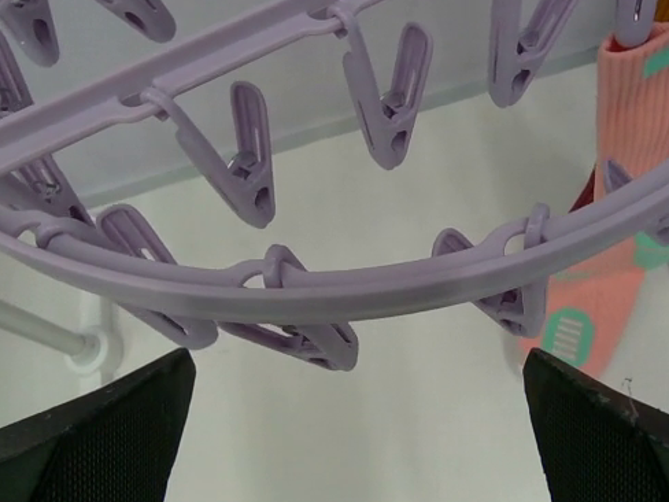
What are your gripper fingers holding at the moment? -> Nothing, they look empty.
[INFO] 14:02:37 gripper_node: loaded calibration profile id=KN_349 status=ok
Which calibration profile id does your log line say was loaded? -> KN_349
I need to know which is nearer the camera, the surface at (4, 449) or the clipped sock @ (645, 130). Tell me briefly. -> It's the surface at (4, 449).
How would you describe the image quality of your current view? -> The view is a little soft and grainy, but the clips are still easy to make out.
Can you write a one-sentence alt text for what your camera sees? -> A lavender plastic hanging dryer with many clips, one of them holding a pink and green sock, seen against a pale background.
